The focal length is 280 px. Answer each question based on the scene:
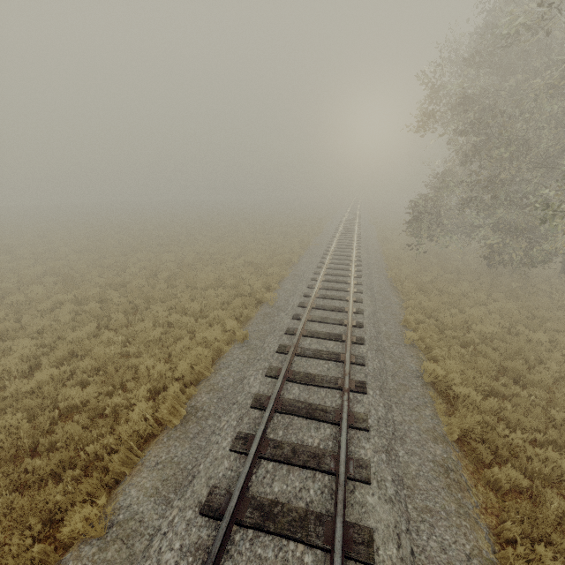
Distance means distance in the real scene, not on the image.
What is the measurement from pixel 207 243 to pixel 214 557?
22.5m

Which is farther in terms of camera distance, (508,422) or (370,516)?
(508,422)

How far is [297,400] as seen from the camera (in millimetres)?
6332

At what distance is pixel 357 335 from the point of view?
360 inches

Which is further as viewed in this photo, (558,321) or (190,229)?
(190,229)

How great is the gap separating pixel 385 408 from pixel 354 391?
0.73 meters

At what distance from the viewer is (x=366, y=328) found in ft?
31.3

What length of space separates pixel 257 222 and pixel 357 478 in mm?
31588

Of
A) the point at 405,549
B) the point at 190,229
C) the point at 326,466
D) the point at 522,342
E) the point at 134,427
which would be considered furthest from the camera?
the point at 190,229

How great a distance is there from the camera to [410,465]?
16.8 ft

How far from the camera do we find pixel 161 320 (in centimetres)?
1060

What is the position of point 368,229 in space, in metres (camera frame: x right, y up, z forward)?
(9.08, 5.54, 29.81)

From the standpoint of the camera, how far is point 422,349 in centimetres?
905

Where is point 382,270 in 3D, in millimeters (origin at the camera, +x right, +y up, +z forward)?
(5786, 688, 16312)

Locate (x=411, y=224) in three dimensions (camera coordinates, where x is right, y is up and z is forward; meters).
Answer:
(7.59, 3.39, 16.58)

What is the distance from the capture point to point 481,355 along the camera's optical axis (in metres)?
8.90

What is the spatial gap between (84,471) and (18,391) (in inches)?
129

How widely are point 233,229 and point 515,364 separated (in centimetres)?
2547

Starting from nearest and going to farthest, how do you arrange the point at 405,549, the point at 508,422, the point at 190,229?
the point at 405,549, the point at 508,422, the point at 190,229

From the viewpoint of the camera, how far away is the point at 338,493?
4281 millimetres

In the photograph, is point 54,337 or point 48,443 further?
point 54,337

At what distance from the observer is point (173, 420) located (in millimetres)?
5840
